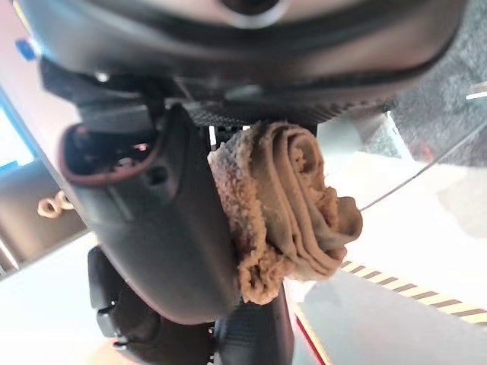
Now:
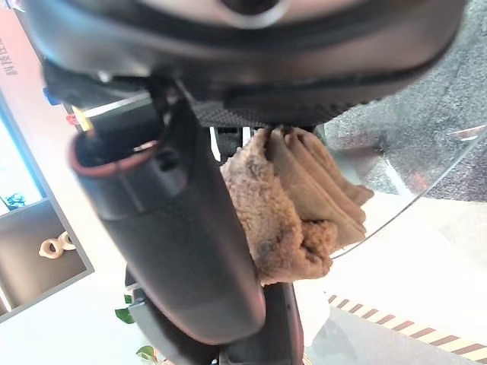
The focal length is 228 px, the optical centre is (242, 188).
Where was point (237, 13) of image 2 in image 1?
on the gripper
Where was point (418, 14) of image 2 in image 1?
on the gripper
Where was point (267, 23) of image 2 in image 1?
on the gripper
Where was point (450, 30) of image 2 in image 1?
on the gripper
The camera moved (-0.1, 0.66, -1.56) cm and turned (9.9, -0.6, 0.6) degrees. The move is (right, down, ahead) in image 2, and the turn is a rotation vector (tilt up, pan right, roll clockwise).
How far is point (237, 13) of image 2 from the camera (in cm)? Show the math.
Match in image 1: it moves with the camera, so can't triangulate
Depth ≈ 4.5 cm
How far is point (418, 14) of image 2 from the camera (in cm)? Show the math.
Match in image 1: it moves with the camera, so can't triangulate
Depth ≈ 4.7 cm
